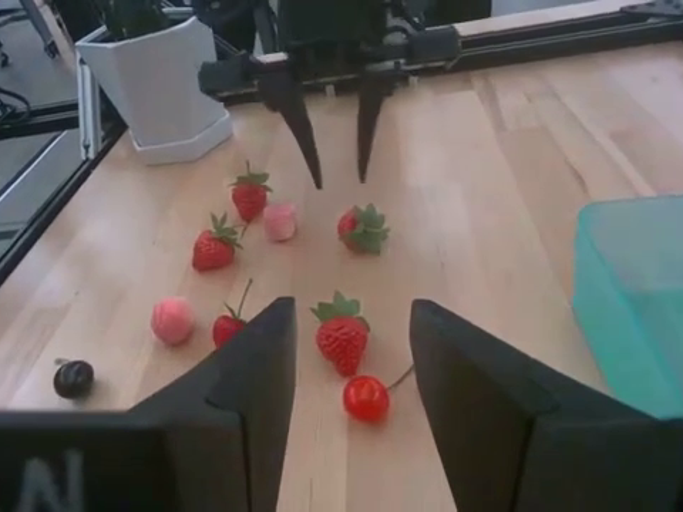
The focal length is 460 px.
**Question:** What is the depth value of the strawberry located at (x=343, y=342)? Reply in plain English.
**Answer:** 11.0 inches, roughly.

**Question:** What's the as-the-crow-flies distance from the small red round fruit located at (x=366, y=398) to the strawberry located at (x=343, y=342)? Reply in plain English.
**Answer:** I'd say 1.5 inches.

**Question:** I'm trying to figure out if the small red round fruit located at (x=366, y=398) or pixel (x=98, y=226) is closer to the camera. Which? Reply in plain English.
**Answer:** The small red round fruit located at (x=366, y=398).

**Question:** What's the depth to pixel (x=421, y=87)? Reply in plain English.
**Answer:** I'd estimate 23.1 inches.

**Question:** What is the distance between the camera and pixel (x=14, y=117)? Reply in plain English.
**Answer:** It's about 27.4 inches away.

